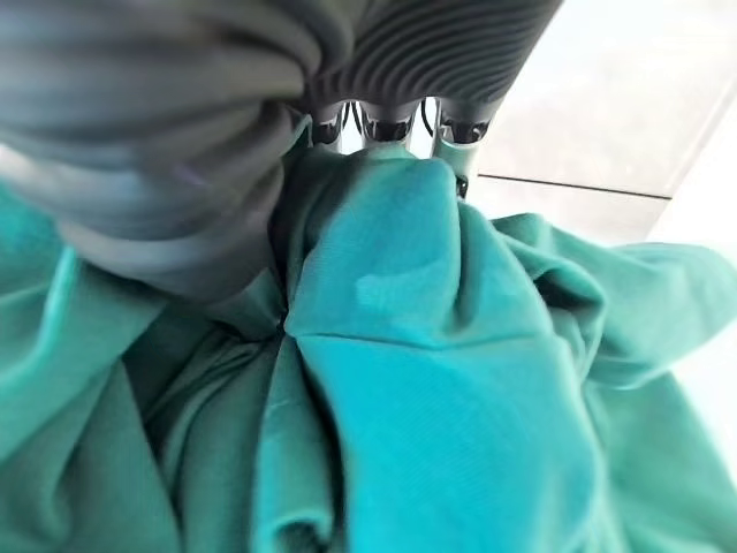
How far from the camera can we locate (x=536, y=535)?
0.178 ft

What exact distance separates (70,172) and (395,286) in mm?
50

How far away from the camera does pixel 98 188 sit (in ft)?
0.158

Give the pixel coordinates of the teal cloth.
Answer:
(438, 346)

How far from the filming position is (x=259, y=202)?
64 millimetres

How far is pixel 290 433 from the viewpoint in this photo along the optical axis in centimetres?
6.3

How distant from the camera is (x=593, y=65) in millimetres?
448

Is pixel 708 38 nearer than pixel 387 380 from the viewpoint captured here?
No

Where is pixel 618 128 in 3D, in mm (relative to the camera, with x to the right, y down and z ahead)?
(352, -215, 477)

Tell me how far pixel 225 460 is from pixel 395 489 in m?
0.029

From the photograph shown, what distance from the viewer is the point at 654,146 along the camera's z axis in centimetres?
47.1

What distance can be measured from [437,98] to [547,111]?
1.773 feet

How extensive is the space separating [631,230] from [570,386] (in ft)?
2.090

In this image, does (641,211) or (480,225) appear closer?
(480,225)

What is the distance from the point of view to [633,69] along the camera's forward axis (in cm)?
43.1

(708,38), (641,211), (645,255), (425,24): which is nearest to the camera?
(425,24)

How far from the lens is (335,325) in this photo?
0.221ft

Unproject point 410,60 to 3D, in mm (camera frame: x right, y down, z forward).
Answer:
(10, -41, 64)
